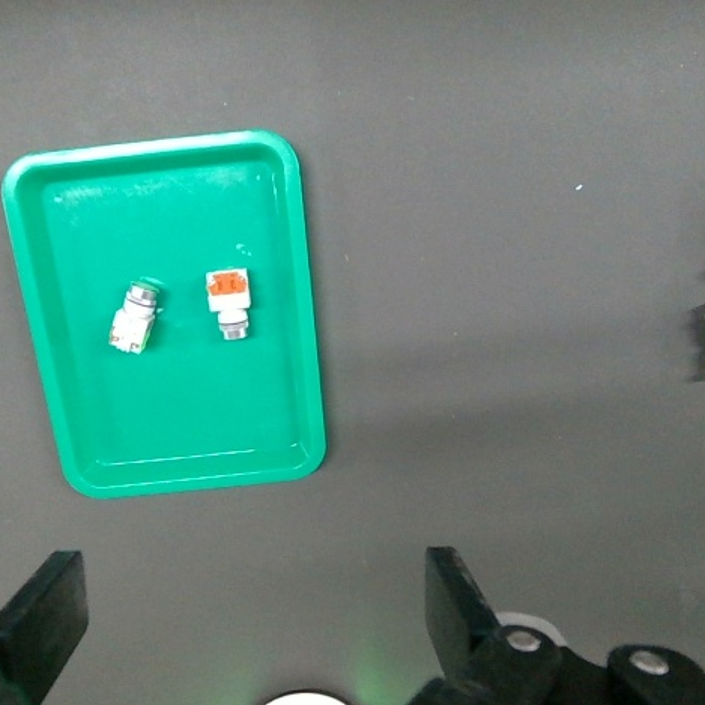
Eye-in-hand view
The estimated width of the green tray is 262 millimetres.
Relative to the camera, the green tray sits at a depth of 594 millimetres.
